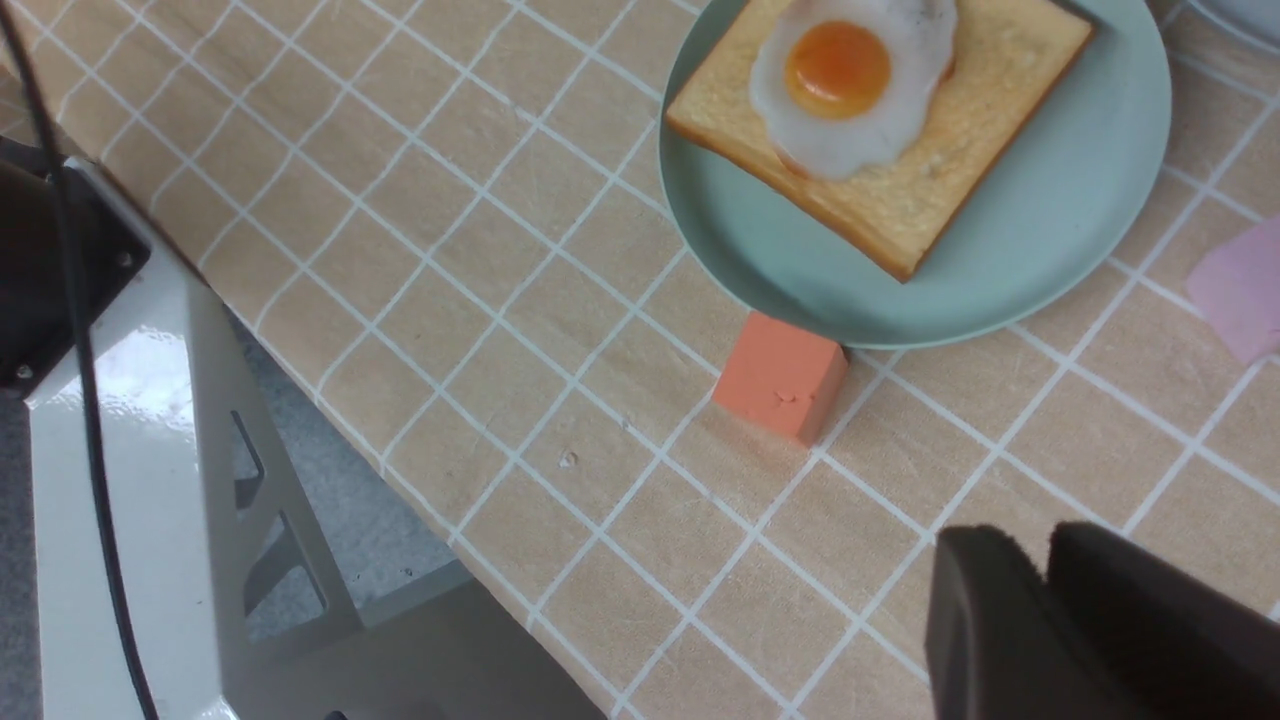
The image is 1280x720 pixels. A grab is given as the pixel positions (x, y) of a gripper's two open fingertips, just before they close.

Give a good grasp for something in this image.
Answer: [[718, 358], [856, 420]]

